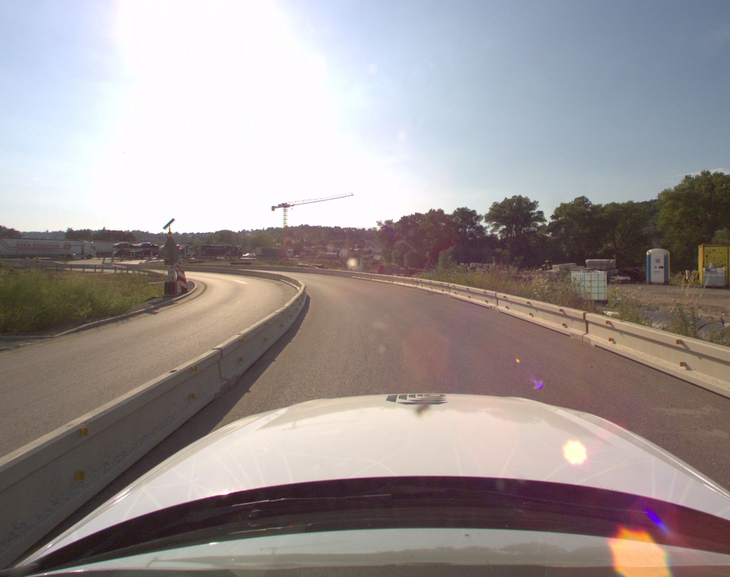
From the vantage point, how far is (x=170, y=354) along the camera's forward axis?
6843 millimetres

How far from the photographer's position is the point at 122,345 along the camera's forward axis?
7995mm

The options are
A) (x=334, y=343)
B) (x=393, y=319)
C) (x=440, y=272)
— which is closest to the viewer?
(x=334, y=343)

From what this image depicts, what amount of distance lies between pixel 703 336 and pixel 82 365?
29.3 ft

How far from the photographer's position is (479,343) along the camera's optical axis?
20.5ft

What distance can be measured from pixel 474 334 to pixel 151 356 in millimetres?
5702

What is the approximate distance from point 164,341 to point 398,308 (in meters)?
5.97

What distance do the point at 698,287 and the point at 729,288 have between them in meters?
1.38

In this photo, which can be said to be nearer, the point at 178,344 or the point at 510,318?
the point at 178,344

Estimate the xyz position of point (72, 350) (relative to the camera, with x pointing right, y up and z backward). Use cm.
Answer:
(-550, -113, -787)

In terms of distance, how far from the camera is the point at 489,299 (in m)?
10.5

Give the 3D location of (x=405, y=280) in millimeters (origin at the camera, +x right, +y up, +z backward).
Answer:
(2366, 442, -19886)

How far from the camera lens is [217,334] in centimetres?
855

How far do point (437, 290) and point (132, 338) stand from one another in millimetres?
10413

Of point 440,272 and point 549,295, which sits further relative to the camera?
point 440,272

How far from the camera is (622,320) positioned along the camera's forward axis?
4.99 m

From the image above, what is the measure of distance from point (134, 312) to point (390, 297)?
8.47 meters

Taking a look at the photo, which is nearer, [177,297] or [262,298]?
[262,298]

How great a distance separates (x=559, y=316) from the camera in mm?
6848

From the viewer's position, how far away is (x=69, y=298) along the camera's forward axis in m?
11.4

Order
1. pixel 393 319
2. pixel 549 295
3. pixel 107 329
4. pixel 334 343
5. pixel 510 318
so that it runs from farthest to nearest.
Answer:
pixel 107 329
pixel 393 319
pixel 510 318
pixel 549 295
pixel 334 343

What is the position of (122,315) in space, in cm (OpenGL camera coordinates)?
(-740, -75, -1248)

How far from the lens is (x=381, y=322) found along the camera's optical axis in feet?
29.8
